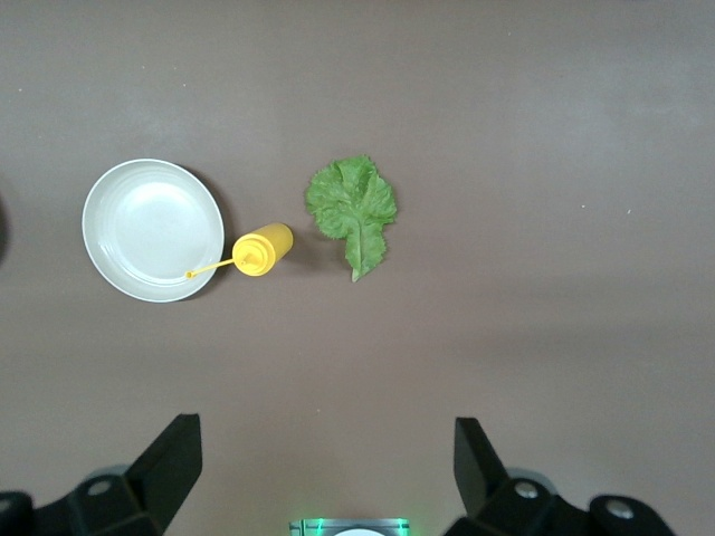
width of the green lettuce leaf? Use cm. Round it. Say it as you would aloud.

Eleven centimetres.

What's the distance to the green lettuce leaf from the camera position? Use cm. Round it. Say it as you would aloud.

Fifty-nine centimetres.

